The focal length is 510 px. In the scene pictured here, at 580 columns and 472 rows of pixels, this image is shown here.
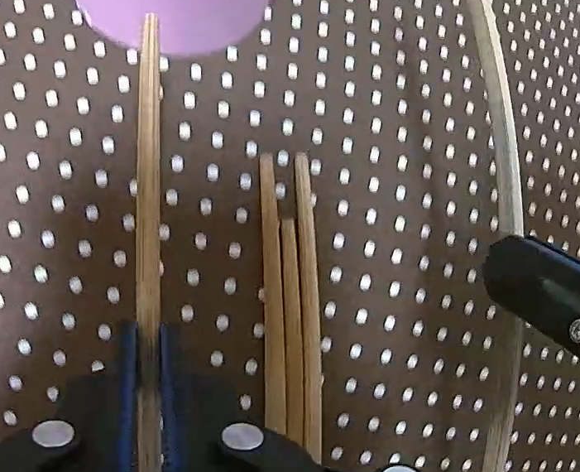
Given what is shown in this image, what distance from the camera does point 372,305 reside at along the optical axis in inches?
6.42

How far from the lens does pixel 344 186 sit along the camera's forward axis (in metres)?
0.17

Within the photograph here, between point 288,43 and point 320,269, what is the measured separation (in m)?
0.08

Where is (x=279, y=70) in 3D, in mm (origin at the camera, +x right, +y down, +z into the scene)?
(-2, -56, 170)

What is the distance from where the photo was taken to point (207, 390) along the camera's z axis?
0.288 ft

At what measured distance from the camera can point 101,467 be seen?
66 millimetres

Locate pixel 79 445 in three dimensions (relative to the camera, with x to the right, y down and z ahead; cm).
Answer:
(-3.0, 3.2, 6.8)

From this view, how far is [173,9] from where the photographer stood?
5.36 inches

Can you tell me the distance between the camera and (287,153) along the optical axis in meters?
0.16

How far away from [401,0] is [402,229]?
9.8 centimetres

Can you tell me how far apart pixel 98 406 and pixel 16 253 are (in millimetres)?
75

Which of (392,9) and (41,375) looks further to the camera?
(392,9)

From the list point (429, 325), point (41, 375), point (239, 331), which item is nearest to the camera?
point (41, 375)

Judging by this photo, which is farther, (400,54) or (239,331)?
(400,54)

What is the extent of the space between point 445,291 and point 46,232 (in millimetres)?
132

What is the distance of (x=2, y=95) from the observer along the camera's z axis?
0.14m

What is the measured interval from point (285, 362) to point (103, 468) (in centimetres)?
8.6

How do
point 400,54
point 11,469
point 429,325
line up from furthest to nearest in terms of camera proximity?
point 400,54 > point 429,325 > point 11,469

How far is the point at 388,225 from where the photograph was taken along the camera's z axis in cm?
17.1

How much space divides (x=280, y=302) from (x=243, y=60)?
0.08 m

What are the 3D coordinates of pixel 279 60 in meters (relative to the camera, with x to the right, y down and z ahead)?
(-0.002, -0.060, 0.171)

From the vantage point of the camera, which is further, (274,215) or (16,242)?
(274,215)

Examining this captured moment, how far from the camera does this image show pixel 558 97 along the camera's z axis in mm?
219
